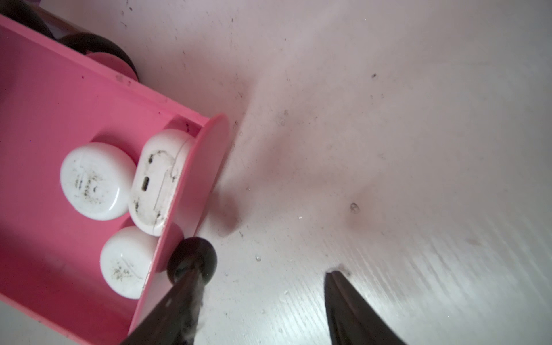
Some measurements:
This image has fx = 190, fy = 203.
Operator: How far off is pixel x=273, y=280 from whoever took this picture? Use a full sentence.
Robot: Pixel x=273, y=280 appears at a camera distance of 14.4 centimetres.
Operator: If you measured from the camera, would pixel x=162, y=139 or pixel x=122, y=102 be closer? Use a full sentence.
Robot: Comparing how far pixel x=162, y=139 and pixel x=122, y=102 are from the camera, the nearer is pixel x=162, y=139.
Operator: Looking at this photo, is pixel x=393, y=88 farther from the camera than pixel x=254, y=117? Answer yes or no.
Robot: No.
Operator: How far does the camera sit from pixel x=260, y=39? Use a full sentence.
Robot: The camera sees pixel x=260, y=39 at a depth of 14.3 centimetres.
